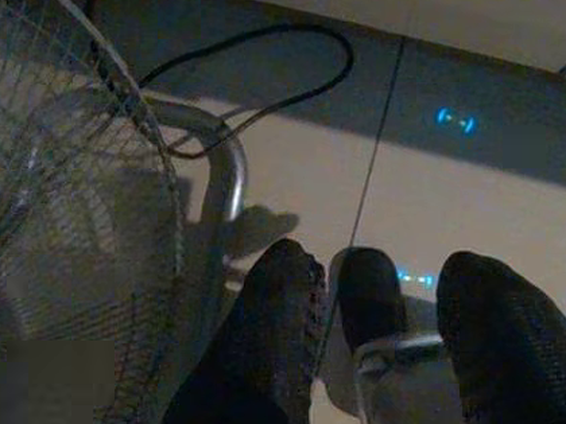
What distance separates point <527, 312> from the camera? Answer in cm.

Maybe 7.2 cm.

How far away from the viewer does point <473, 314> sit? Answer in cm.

Around 8.0 cm.

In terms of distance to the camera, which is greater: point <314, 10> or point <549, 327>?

Point <314, 10>, it's more distant.

